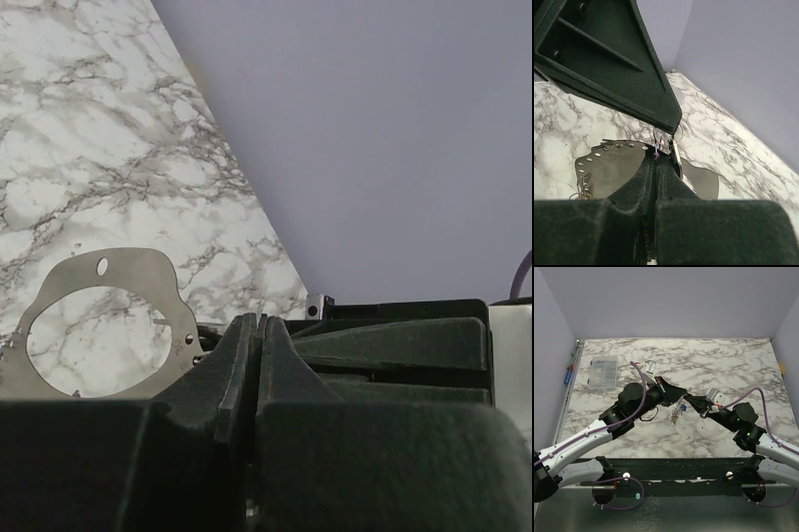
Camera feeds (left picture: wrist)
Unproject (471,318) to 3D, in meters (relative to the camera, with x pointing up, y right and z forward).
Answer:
(-0.022, 0.086, 0.177)

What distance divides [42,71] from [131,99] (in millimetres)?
124

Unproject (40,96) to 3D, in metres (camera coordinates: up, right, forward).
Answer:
(0.193, -0.256, 0.500)

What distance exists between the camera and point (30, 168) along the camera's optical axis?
17.84 inches

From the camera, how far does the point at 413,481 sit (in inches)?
1.17

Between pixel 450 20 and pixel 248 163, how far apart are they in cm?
38.1

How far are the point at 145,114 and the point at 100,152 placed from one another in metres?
0.126

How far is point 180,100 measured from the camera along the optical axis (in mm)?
705

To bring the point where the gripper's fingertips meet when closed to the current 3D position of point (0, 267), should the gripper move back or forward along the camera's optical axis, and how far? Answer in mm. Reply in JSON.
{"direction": "forward", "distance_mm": 243}

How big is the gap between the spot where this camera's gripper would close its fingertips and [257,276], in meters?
0.531

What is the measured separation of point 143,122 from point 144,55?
0.457 feet

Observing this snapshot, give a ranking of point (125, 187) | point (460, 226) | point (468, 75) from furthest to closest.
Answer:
point (460, 226) > point (468, 75) > point (125, 187)

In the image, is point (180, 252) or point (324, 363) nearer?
point (324, 363)

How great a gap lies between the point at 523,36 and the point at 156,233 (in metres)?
0.540

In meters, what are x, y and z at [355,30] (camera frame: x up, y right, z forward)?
(0.353, 0.134, 0.647)

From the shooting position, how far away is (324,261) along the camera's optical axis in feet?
2.564

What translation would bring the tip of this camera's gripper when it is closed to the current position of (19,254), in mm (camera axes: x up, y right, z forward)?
(31, -228, 261)

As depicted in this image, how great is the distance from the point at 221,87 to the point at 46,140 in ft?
1.234

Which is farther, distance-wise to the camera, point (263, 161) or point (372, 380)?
point (263, 161)

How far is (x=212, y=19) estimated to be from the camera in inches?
29.27

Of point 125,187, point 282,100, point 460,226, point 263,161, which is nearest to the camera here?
point 125,187

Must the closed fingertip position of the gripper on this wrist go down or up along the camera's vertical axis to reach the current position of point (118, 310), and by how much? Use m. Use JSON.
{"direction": "down", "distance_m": 0.027}

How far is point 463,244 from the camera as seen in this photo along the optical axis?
66.6 cm

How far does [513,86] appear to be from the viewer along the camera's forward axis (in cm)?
57.5

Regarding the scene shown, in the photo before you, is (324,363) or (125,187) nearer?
(324,363)

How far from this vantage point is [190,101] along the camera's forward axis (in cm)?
72.6

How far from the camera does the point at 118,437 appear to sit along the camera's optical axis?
34 mm
